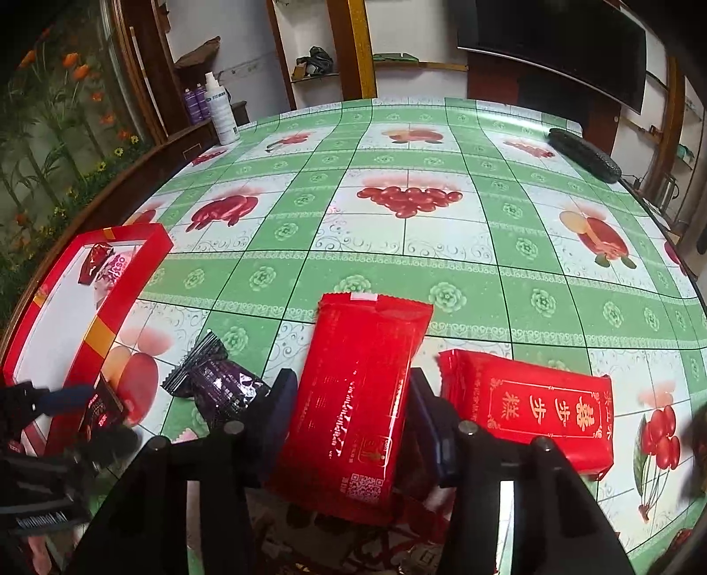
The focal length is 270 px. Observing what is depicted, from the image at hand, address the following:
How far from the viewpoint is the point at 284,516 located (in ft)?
0.312

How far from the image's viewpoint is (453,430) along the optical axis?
75mm

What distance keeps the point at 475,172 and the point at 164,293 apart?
0.334 metres

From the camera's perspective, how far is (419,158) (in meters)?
0.280

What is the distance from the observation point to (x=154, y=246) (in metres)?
0.214

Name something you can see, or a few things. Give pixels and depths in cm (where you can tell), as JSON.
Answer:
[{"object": "purple packet", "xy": [221, 385], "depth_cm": 12.4}, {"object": "black remote", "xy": [583, 155]}, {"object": "green fruit-print cloth", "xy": [398, 248], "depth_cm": 18.8}, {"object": "long red packet", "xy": [358, 398], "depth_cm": 10.8}, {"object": "white bottle", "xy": [221, 111], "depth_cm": 40.0}]

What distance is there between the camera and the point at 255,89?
1160 mm

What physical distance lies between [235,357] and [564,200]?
0.342m

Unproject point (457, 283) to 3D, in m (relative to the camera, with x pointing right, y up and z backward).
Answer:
(0.069, 0.014, -0.163)

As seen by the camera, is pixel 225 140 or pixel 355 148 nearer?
pixel 355 148

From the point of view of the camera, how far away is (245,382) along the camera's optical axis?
5.08 inches

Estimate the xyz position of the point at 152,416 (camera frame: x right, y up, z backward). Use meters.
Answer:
(-0.127, -0.072, -0.131)

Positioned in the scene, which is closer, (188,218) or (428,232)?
(428,232)

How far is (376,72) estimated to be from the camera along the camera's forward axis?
1019mm

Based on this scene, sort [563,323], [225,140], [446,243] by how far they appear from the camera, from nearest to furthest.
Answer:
[563,323]
[446,243]
[225,140]

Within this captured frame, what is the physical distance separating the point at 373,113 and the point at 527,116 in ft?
0.979

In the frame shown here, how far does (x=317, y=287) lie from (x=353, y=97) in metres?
1.403

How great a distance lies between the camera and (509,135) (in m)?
0.336
